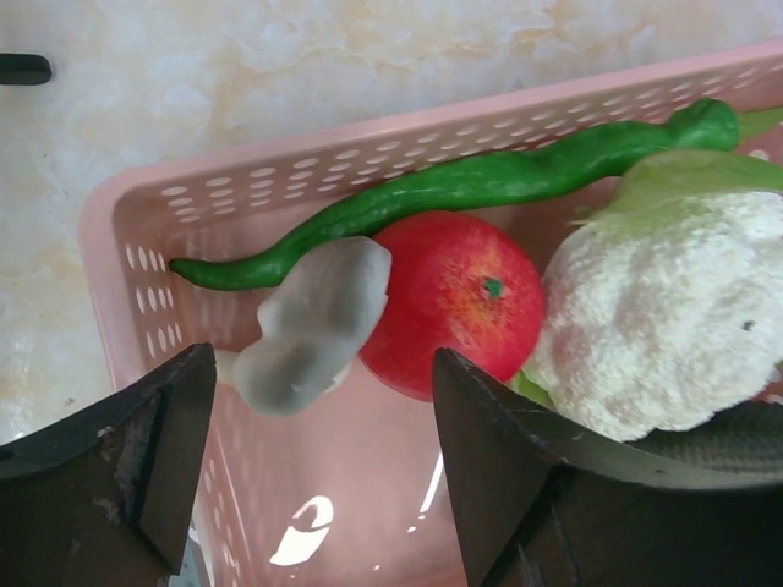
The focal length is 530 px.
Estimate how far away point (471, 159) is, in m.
0.22
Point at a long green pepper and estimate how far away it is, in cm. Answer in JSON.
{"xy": [476, 184], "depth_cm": 21.9}
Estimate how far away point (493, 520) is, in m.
0.09
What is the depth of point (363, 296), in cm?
16.9
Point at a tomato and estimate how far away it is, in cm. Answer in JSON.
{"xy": [458, 300], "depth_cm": 18.3}
